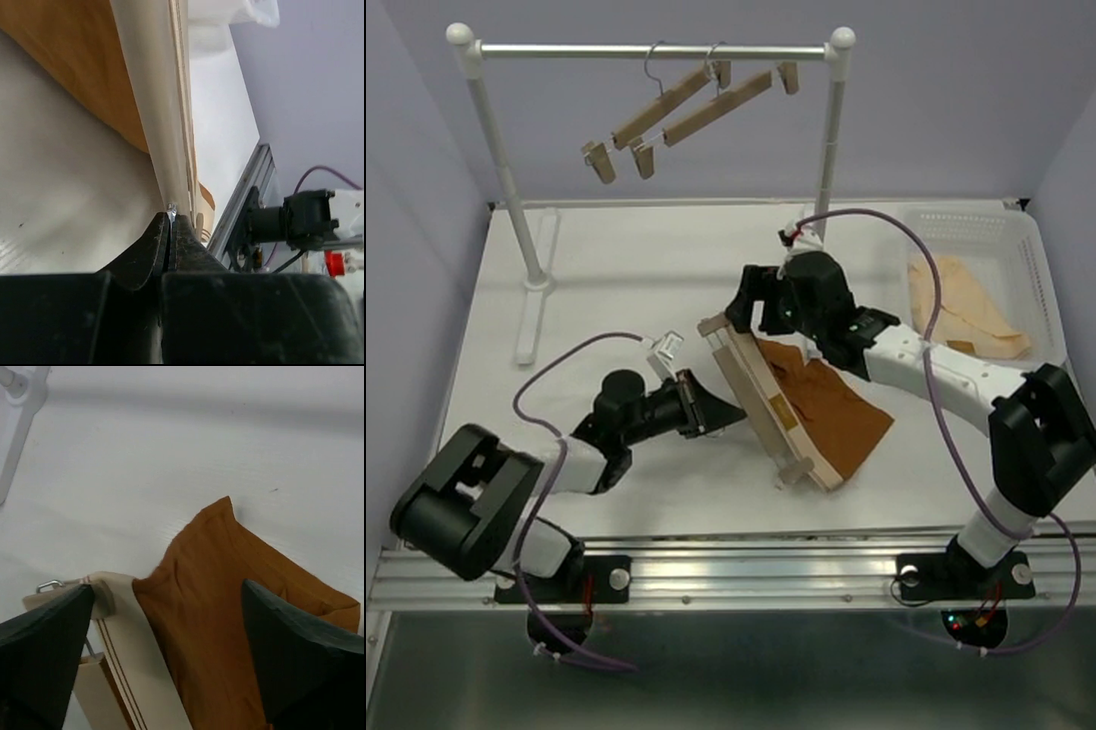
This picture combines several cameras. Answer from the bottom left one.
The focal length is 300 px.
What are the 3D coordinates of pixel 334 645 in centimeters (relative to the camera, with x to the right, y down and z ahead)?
(3.6, 2.3, 7.1)

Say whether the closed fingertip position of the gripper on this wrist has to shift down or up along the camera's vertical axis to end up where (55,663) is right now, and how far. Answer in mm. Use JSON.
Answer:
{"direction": "down", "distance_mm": 19}

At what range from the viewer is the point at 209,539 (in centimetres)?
30.1

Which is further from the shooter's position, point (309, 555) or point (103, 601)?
point (309, 555)

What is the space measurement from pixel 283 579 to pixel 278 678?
0.183m

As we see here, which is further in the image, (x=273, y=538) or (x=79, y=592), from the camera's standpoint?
(x=273, y=538)

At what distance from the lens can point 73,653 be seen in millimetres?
117

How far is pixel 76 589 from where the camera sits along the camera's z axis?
0.426 feet

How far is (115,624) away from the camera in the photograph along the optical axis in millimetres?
157

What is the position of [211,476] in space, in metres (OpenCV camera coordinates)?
(0.031, -0.076, 0.319)

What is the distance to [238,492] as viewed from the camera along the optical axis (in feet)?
0.998

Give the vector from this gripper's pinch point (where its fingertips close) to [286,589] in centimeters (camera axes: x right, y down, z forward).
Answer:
(10.0, 1.7, 11.6)

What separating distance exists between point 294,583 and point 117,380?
34.0 centimetres

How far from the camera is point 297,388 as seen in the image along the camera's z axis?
0.971 feet

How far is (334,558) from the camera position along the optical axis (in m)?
0.261

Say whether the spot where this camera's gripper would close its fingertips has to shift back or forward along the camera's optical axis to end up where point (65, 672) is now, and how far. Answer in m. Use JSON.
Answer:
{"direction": "back", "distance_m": 0.040}

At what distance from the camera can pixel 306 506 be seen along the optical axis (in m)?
0.277

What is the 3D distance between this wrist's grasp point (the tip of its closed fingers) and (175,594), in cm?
15.8

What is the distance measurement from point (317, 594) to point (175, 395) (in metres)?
0.269

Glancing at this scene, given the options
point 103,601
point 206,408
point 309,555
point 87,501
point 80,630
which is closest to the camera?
point 80,630

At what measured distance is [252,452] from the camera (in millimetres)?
305

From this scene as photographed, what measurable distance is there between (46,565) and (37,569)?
0.055ft

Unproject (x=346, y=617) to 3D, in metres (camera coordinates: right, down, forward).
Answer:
(0.134, 0.057, 0.244)

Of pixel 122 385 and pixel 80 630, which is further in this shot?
pixel 122 385

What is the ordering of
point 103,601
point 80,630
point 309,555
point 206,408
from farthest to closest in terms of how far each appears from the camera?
point 206,408 > point 309,555 > point 103,601 > point 80,630

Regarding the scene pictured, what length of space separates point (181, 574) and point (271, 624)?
20.8 centimetres

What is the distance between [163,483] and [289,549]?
156mm
